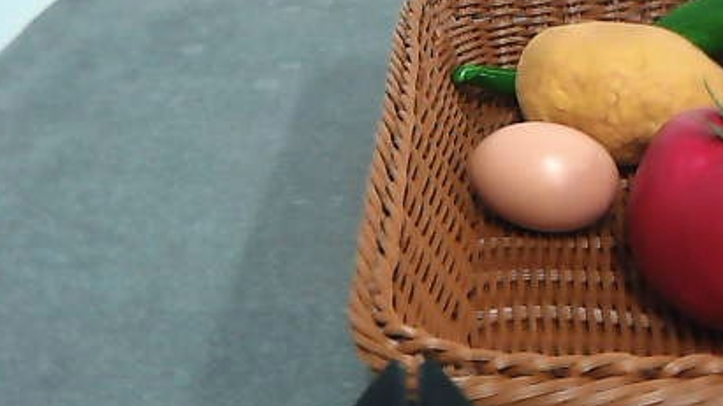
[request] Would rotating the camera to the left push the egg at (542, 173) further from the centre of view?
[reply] yes
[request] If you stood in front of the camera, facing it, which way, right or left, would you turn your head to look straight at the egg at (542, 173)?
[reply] left
